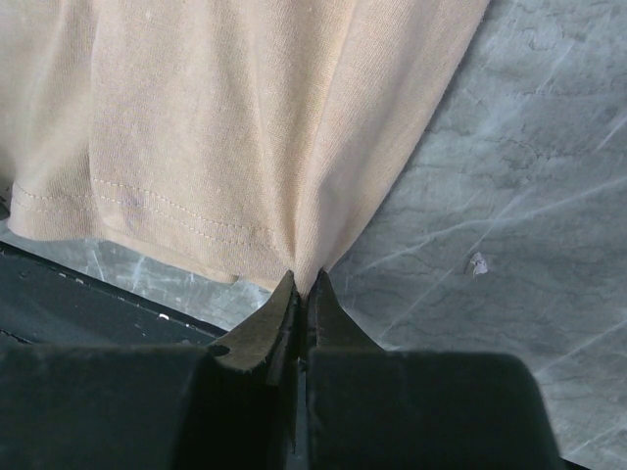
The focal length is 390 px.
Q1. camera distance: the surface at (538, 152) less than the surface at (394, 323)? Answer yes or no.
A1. yes

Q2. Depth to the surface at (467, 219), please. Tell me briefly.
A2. Close to 12.5 cm.

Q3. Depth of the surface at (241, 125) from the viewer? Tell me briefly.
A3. Approximately 13.1 cm.

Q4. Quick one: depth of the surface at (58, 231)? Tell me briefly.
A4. About 16.8 cm.

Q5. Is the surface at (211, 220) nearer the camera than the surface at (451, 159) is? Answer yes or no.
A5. no

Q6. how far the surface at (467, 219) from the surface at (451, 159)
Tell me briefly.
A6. roughly 2.1 cm

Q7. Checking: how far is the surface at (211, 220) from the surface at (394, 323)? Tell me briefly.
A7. About 8.2 cm.

